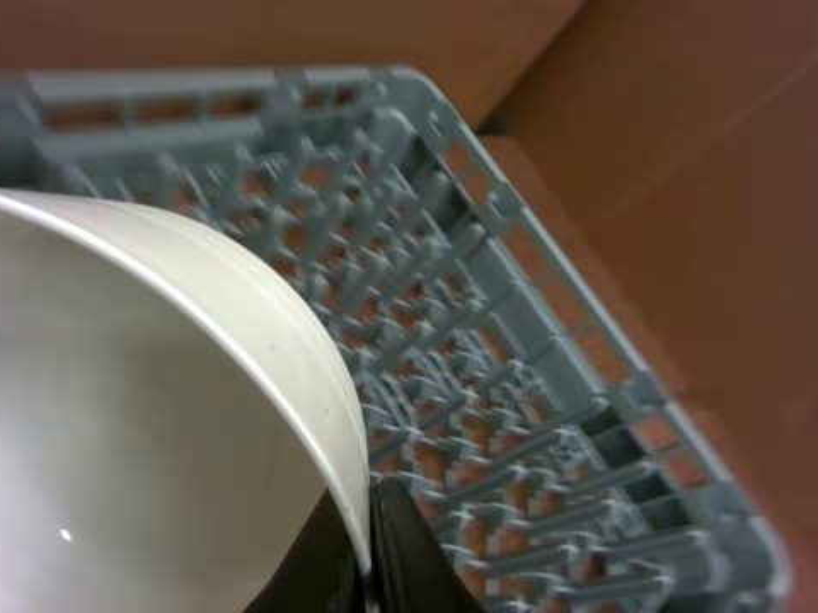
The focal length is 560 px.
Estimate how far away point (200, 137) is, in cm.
39.7
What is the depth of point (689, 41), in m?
0.526
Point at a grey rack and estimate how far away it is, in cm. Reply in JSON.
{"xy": [326, 162], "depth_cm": 48.5}
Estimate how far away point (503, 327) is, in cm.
48.3
